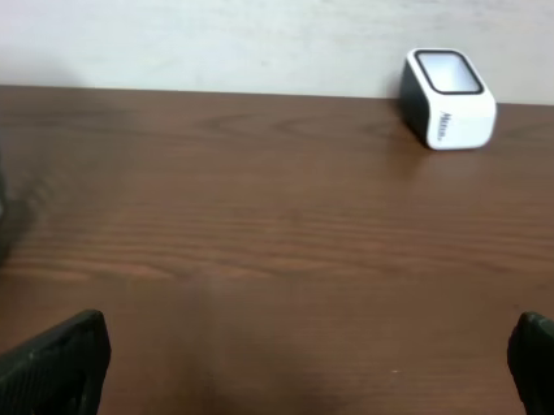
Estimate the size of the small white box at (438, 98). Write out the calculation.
Physical size ≈ 11.5 cm
Opposite edges: (399, 98), (493, 98)
Apparent size = 493 - 399 = 94 px
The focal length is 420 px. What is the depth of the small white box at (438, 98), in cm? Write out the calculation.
Depth = focal length * physical size / apparent size = 420 * 11.5 / 94 = 51.4 cm
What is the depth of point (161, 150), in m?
0.462
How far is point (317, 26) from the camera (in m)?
0.567
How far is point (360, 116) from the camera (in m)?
0.571
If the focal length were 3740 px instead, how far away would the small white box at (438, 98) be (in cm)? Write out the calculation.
Depth = focal length * physical size / apparent size = 3740 * 11.5 / 94 = 457.6 cm
